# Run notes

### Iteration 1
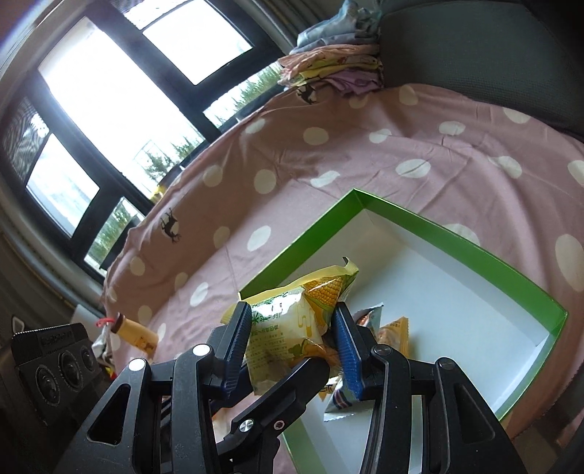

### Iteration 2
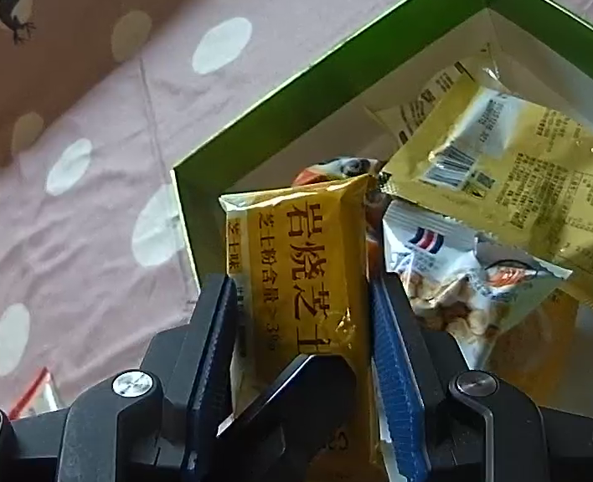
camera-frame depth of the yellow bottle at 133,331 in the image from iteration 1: 46.0 cm
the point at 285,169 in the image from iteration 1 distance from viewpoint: 55.2 cm
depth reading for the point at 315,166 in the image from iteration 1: 51.5 cm
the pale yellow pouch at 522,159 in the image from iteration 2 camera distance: 20.1 cm
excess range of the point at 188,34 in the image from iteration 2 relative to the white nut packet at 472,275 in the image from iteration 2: 32.6 cm
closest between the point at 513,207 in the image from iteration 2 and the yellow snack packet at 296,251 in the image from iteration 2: the yellow snack packet at 296,251 in the image from iteration 2
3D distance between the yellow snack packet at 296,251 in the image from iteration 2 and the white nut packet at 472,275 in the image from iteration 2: 7.3 cm
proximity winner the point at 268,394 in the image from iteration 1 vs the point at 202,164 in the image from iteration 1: the point at 268,394 in the image from iteration 1
